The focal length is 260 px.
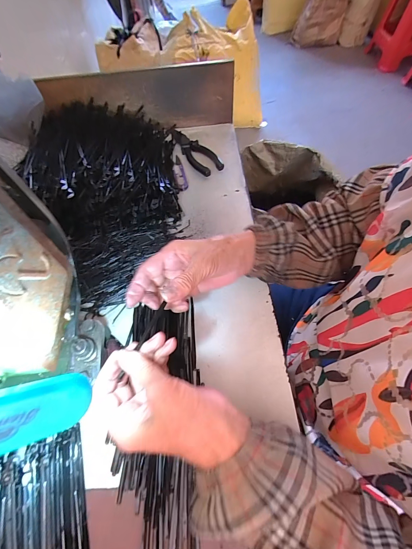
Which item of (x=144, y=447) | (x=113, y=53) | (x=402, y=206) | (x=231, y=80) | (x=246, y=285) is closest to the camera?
(x=144, y=447)

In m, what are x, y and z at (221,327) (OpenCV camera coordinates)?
(0.020, 0.070, 0.348)

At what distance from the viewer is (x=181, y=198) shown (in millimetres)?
458

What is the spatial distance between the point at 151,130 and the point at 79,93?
150 mm

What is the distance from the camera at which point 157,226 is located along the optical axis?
0.434 metres

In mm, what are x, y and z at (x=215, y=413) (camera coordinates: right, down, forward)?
(7, 109, 207)

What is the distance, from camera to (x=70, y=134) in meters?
0.462

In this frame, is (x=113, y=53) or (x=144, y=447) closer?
(x=144, y=447)

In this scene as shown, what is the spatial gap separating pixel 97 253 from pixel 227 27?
2228mm

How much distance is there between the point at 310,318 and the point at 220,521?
0.289 m

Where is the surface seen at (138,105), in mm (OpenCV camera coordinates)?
(-141, -352, 548)

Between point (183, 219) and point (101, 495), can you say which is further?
point (183, 219)

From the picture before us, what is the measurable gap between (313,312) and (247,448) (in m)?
0.254

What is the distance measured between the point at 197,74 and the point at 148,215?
0.317 m

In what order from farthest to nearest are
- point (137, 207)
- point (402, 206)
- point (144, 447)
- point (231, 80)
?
point (231, 80) → point (137, 207) → point (402, 206) → point (144, 447)

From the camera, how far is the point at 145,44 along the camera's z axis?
1.282 metres

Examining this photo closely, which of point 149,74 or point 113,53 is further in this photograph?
point 113,53

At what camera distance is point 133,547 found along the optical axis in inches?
9.66

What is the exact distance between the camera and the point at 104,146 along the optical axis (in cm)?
46.0

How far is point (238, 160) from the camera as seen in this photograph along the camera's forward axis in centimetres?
51.5

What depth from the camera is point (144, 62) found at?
1346mm

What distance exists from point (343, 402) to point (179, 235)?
313 millimetres

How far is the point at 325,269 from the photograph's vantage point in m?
0.328
